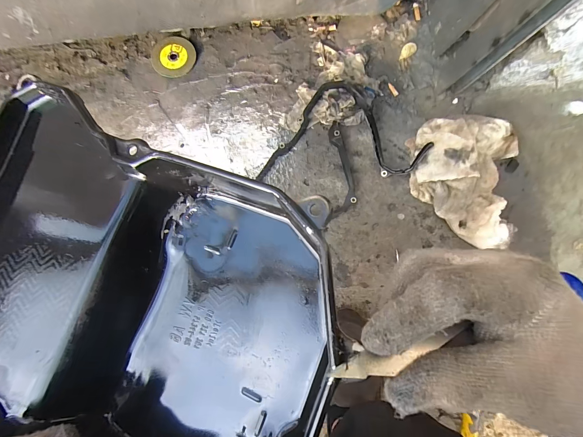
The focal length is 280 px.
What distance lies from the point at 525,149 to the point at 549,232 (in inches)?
6.60

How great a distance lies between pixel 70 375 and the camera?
197 millimetres

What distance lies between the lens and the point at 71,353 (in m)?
0.20

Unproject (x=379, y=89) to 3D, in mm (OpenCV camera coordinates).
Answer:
(192, -282, 603)

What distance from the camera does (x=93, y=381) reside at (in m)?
0.20

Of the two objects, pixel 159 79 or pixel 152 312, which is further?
pixel 159 79

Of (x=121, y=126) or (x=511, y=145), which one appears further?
(x=121, y=126)

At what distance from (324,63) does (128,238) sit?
1.909 ft

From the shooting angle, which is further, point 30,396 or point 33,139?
point 33,139

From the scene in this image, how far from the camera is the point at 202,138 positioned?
584mm

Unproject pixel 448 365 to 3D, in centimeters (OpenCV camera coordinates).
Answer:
(7.4, 7.0, 13.1)

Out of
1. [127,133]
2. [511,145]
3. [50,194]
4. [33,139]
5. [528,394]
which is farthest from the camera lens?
[127,133]

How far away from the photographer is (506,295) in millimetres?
129

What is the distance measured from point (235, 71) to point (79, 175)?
0.45 m

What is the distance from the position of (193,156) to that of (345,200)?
32.5 cm

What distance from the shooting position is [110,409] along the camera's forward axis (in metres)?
0.21

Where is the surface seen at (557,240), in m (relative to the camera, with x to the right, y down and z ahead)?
(0.516, 0.042, 0.538)

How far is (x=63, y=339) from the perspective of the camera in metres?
0.20

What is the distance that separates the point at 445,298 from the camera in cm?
13.0

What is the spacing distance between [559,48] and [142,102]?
2.505 ft

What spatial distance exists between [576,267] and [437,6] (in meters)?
0.59

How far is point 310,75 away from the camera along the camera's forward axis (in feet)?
2.03

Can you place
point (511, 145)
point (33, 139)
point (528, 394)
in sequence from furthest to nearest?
point (511, 145) > point (33, 139) > point (528, 394)
